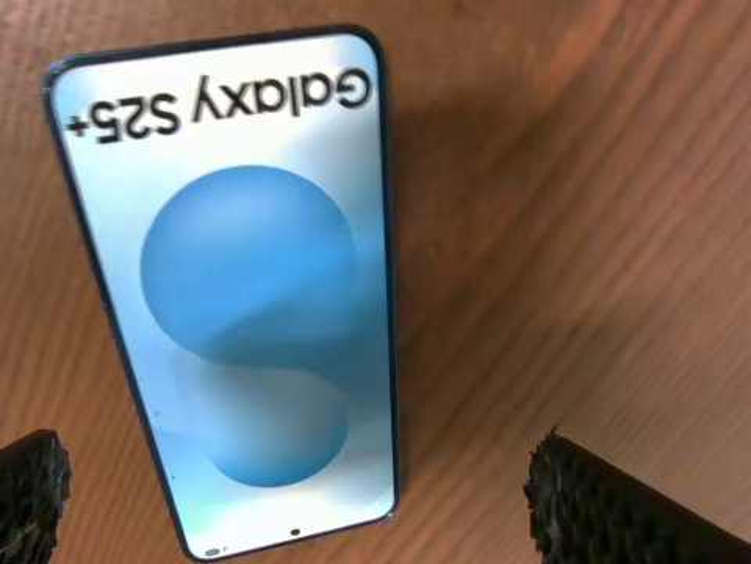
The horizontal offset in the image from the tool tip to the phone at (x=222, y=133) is 1.8 cm left.
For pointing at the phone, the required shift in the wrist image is up.
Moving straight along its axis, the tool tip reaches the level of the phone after 5.0 cm.
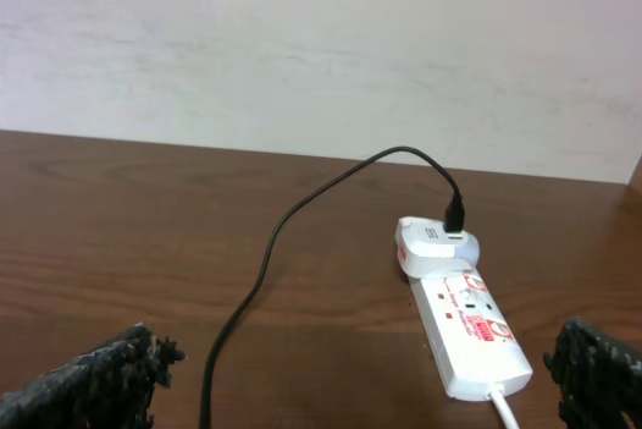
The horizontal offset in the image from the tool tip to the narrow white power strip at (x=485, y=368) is 9.6 cm right.
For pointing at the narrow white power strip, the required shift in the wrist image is down.
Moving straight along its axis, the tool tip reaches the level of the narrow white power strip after 13.7 cm.
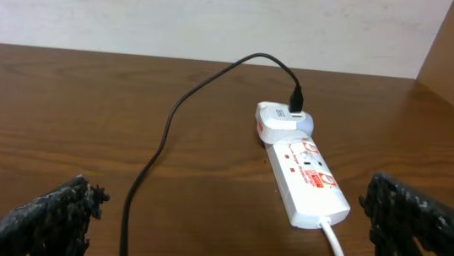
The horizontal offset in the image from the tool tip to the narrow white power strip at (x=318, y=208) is 9.6 cm right.
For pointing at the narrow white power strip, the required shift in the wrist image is down.
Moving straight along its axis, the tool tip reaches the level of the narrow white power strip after 13.6 cm.
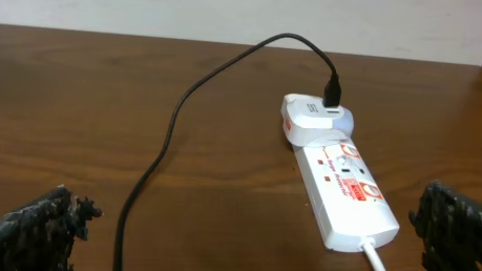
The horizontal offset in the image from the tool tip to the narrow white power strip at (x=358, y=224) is 9.6 cm right.
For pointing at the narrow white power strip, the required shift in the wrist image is down.
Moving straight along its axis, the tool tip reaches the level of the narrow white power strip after 13.7 cm.
